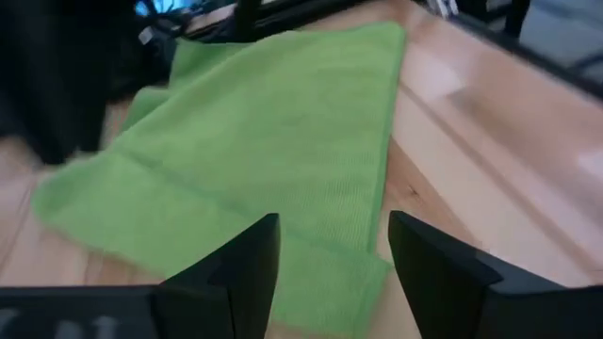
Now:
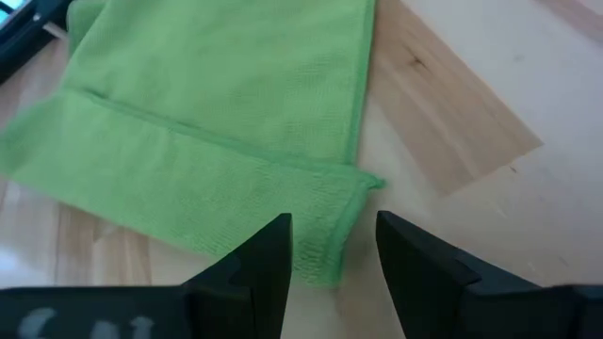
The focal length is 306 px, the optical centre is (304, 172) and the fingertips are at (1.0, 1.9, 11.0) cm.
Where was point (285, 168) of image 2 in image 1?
[320, 249]
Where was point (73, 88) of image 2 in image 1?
[122, 154]
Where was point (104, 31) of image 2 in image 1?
[162, 115]
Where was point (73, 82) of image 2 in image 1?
[124, 148]
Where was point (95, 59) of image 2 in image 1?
[150, 134]
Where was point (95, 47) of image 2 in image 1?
[152, 125]
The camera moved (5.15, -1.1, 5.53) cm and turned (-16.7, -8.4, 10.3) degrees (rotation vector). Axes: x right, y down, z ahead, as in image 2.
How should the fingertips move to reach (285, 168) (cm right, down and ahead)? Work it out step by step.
In image 1: (320, 249)
Lens distortion: small
Corrected for the turn = (320, 249) rotated by (16.7, 8.4, -10.3) degrees = (370, 151)
Shift in x = 370 - 285 = 85 px
Pixels from centre = 370 - 304 = 66 px
Depth = (focal length · move right - pixels from centre · move ahead) / shift = (306 · 5.15 - 66 · 5.53) / 85 = (1575.9 - 364.98) / 85 = 1210.92 / 85 = 14.2 cm
Right of the camera = (x - centre x) · depth / focal length = (285 - 304) · 14.2 / 306 = -0.9 cm
Down from the camera = (y - centre y) · depth / focal length = (168 - 172) · 14.2 / 306 = -0.2 cm
Offset = (right, down, depth) - fingertips = (-0.9, -0.2, 14.2) - (1.0, 1.9, 11.0) = (-1.9, -2.1, 3.2) cm
If I closed now, would that point be between the fingertips? no
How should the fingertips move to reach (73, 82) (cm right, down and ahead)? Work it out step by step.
In image 1: (124, 148)
Lens distortion: small
Corrected for the turn = (124, 148) rotated by (16.7, 8.4, -10.3) degrees = (164, 88)
Shift in x = 164 - 73 = 91 px
Pixels from centre = 164 - 304 = -140 px
Depth = (focal length · move right - pixels from centre · move ahead) / shift = (306 · 5.15 - (-140) · 5.53) / 91 = (1575.9 - (-774.2)) / 91 = 2350.1 / 91 = 25.8 cm
Right of the camera ≈ -19.7 cm
Down from the camera ≈ -7.7 cm
Offset = (right, down, depth) - fingertips = (-19.7, -7.7, 25.8) - (1.0, 1.9, 11.0) = (-20.7, -9.6, 14.8) cm
If I closed now, would that point be between the fingertips? no
